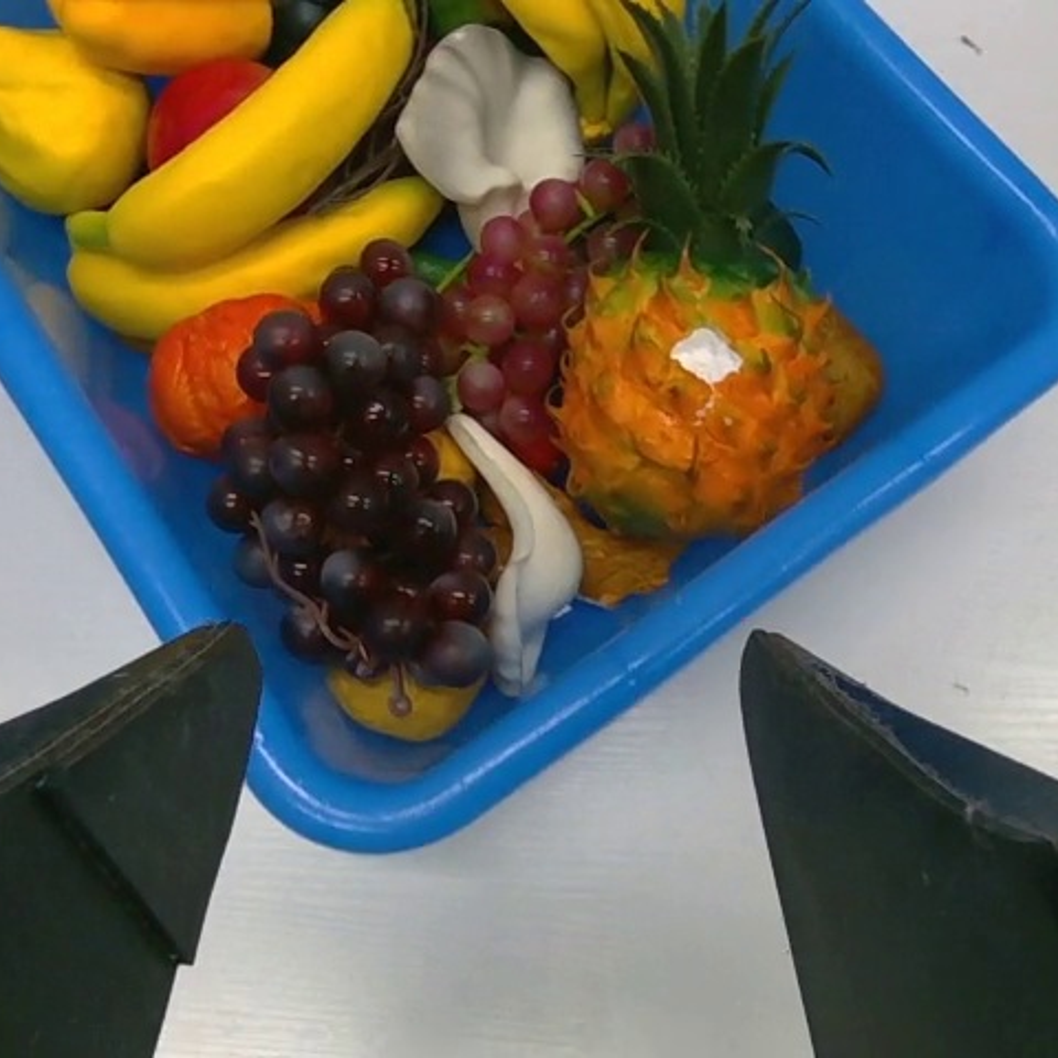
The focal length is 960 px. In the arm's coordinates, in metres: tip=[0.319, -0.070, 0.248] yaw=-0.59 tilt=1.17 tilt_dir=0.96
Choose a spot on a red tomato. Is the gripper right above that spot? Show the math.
Red tomato: pixel (199, 100)
Going straight down, the gripper lands at: (492, 718)
Error right in the picture ≈ -0.116 m
Error up in the picture ≈ 0.236 m
Picture right, in the arm's axes = (cos(yaw), sin(yaw)) = (cos(-0.59), sin(-0.59)) = (0.831, -0.556)
Picture up, in the arm's axes = (-sin(yaw), cos(yaw)) = (0.556, 0.831)
Move = error right · picture right + error up · picture up = -0.116 · (0.831, -0.556) + 0.236 · (0.556, 0.831) = (0.035, 0.261) m
New position = tip + move = (0.319, -0.070) + (0.035, 0.261) = (0.354, 0.191) m
Length of the move = √(0.035² + 0.261²) = 0.263 m
Lined up (within 0.02 m)? 0.263 ≥ 0.02, so no
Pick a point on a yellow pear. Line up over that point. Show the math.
Yellow pear: pixel (27, 100)
Going straight down, the gripper lands at: (492, 718)
Error right in the picture ≈ -0.185 m
Error up in the picture ≈ 0.240 m
Picture right, in the arm's axes = (cos(yaw), sin(yaw)) = (cos(-0.59), sin(-0.59)) = (0.831, -0.556)
Picture up, in the arm's axes = (-sin(yaw), cos(yaw)) = (0.556, 0.831)
Move = error right · picture right + error up · picture up = -0.185 · (0.831, -0.556) + 0.240 · (0.556, 0.831) = (-0.020, 0.302) m
New position = tip + move = (0.319, -0.070) + (-0.020, 0.302) = (0.299, 0.232) m
Length of the move = √((-0.020)² + 0.302²) = 0.303 m
Lined up to begin with (within 0.02 m)? 0.303 ≥ 0.02, so no
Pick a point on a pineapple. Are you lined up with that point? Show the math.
Pineapple: pixel (706, 386)
Going straight down, the gripper lands at: (492, 718)
Error right in the picture ≈ 0.066 m
Error up in the picture ≈ 0.108 m
Picture right, in the arm's axes = (cos(yaw), sin(yaw)) = (cos(-0.59), sin(-0.59)) = (0.831, -0.556)
Picture up, in the arm's axes = (-sin(yaw), cos(yaw)) = (0.556, 0.831)
Move = error right · picture right + error up · picture up = 0.066 · (0.831, -0.556) + 0.108 · (0.556, 0.831) = (0.115, 0.053) m
New position = tip + move = (0.319, -0.070) + (0.115, 0.053) = (0.434, -0.017) m
Length of the move = √(0.115² + 0.053²) = 0.127 m
Lined up (within 0.02 m)? 0.127 ≥ 0.02, so no
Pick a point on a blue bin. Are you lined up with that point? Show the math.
Blue bin: pixel (966, 287)
Going straight down, the gripper lands at: (492, 718)
Error right in the picture ≈ 0.164 m
Error up in the picture ≈ 0.154 m
Picture right, in the arm's axes = (cos(yaw), sin(yaw)) = (cos(-0.59), sin(-0.59)) = (0.831, -0.556)
Picture up, in the arm's axes = (-sin(yaw), cos(yaw)) = (0.556, 0.831)
Move = error right · picture right + error up · picture up = 0.164 · (0.831, -0.556) + 0.154 · (0.556, 0.831) = (0.222, 0.037) m
New position = tip + move = (0.319, -0.070) + (0.222, 0.037) = (0.541, -0.033) m
Length of the move = √(0.222² + 0.037²) = 0.225 m
Lined up (within 0.02 m)? 0.225 ≥ 0.02, so no
